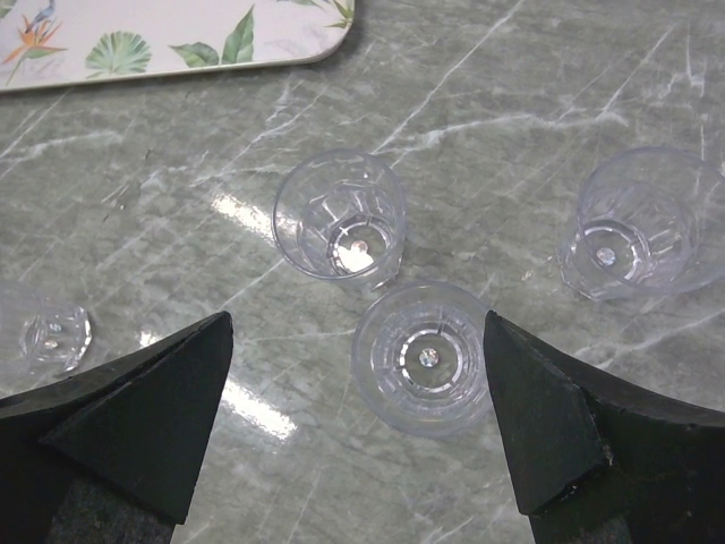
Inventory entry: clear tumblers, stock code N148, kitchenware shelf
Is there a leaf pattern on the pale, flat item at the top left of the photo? Yes, it is decorated with green leaves.
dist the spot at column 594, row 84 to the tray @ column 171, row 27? Roughly 0.391 m.
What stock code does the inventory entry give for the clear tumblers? The stock code given is N148.
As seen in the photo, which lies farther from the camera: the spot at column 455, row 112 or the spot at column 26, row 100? The spot at column 26, row 100.
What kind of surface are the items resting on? They are resting on a shiny grey surface with white marble-like veins.
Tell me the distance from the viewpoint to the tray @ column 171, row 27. Roughly 0.430 m.
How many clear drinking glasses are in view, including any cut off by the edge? Four glasses
